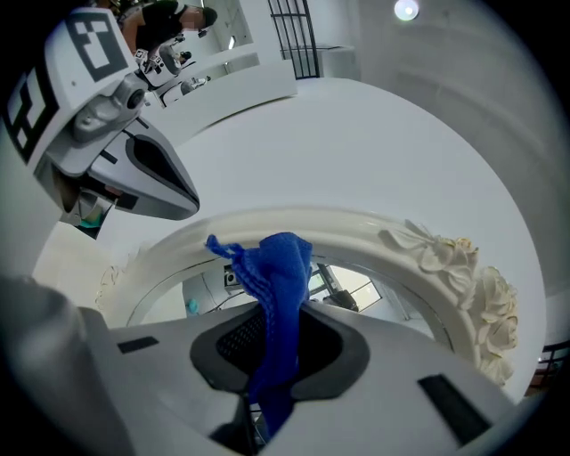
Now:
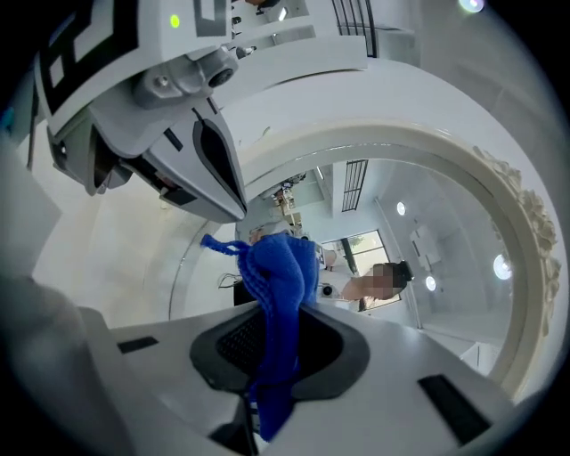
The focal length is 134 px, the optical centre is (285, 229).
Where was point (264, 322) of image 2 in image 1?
on the gripper
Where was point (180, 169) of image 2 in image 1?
moved
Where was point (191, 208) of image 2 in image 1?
moved
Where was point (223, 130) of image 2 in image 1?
moved
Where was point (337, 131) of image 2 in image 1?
[176, 258]
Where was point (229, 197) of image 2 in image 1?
moved
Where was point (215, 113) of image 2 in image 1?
moved
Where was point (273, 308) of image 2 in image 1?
on the gripper
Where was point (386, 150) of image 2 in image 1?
hidden
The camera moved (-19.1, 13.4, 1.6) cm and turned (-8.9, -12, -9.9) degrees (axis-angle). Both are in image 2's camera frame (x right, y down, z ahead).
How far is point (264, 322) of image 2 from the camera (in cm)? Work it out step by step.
Same point in image 1: it moves with the camera, so can't triangulate
Depth by eye ≈ 8.4 cm
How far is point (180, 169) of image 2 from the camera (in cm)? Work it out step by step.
Same point in image 1: it moved, so can't triangulate
Depth by eye ≈ 5.4 cm
